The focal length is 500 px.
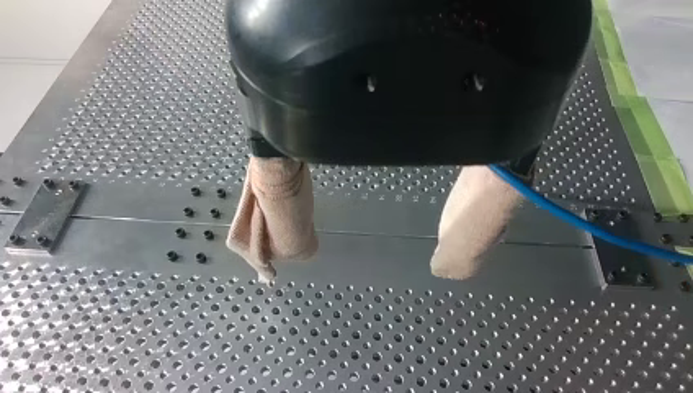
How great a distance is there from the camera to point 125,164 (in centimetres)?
60.7

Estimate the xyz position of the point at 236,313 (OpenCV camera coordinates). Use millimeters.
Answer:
(-113, 98, 482)

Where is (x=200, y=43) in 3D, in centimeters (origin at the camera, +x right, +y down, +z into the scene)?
(-23.5, -26.0, 76.9)

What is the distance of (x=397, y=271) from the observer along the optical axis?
0.514 metres

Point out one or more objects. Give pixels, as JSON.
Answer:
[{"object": "cable", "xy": [571, 221]}]

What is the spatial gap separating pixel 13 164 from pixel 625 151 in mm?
754

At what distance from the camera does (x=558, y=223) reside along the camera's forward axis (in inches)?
21.85

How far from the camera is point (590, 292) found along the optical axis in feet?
1.645

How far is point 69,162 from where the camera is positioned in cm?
60.7

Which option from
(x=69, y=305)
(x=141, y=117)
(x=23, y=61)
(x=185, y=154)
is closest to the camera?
(x=69, y=305)

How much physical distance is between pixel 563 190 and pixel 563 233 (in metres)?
0.063

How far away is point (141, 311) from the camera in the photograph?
485 millimetres

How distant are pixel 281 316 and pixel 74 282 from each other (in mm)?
216

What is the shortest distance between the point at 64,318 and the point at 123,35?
1.608 ft

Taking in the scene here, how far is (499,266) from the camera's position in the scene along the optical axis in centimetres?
51.9

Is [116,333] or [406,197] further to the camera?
[406,197]

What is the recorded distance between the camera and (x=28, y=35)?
1743 millimetres

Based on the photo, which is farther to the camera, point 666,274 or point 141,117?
point 141,117
